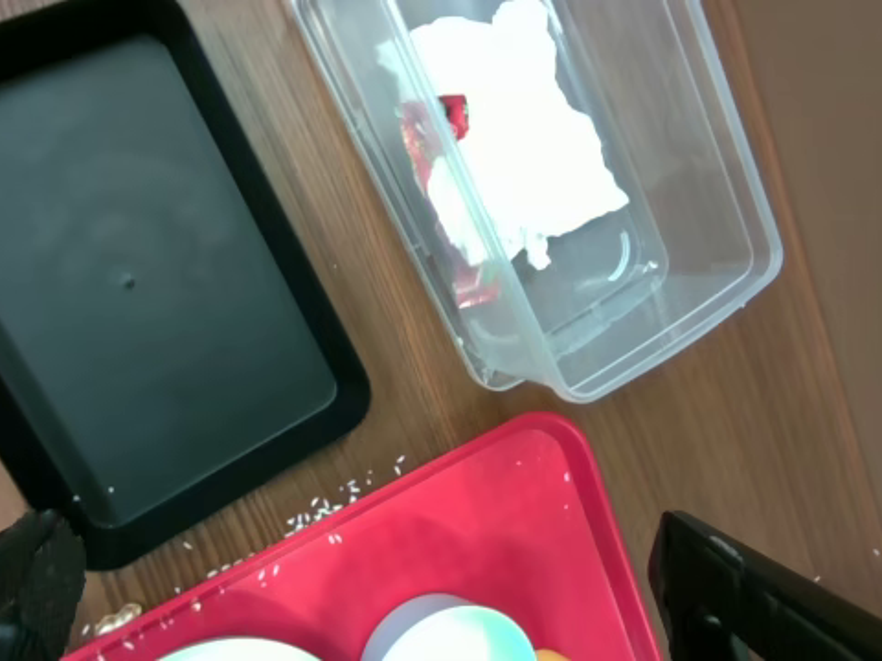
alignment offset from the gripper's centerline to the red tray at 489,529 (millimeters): right 87; down 239
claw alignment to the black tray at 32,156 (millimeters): left 185; up 15
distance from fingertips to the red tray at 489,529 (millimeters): 354
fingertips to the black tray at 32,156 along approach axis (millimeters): 266
